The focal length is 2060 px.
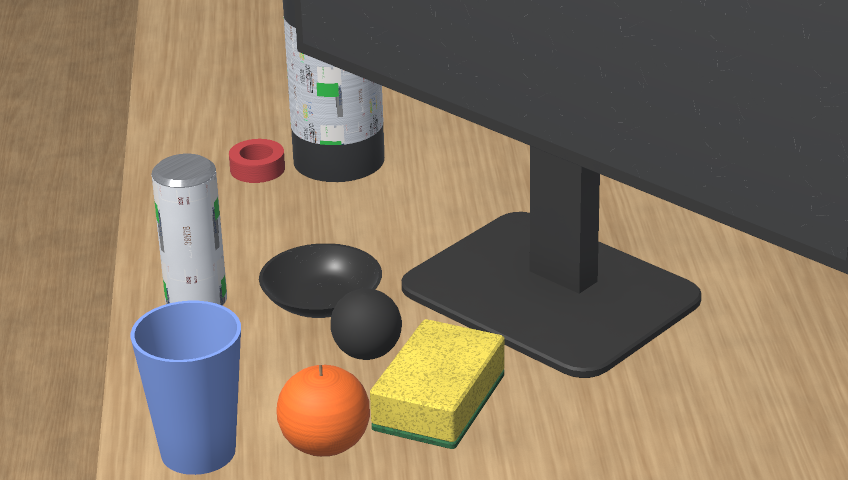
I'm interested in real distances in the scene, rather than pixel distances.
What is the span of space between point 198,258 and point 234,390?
8.04 inches

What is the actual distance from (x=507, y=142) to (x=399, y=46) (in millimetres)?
267

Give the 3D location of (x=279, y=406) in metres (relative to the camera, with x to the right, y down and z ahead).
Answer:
(-0.110, 0.126, 1.566)

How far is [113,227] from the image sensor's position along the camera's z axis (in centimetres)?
348.2

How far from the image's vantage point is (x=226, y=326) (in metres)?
1.56

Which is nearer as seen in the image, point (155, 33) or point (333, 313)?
point (333, 313)

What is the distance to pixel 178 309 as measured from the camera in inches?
61.72

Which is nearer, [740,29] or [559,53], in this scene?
[740,29]

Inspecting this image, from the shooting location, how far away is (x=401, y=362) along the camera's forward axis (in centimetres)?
162.2

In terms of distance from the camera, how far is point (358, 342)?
65.38 inches

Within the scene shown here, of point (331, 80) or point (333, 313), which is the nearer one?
point (333, 313)

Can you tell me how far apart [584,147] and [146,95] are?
24.14 inches

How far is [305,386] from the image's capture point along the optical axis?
1.55 meters

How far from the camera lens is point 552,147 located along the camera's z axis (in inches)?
66.46

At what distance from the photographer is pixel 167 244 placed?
1719mm

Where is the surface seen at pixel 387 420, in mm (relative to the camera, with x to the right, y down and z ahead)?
(-28, 140, 1598)

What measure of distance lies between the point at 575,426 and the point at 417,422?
125 mm
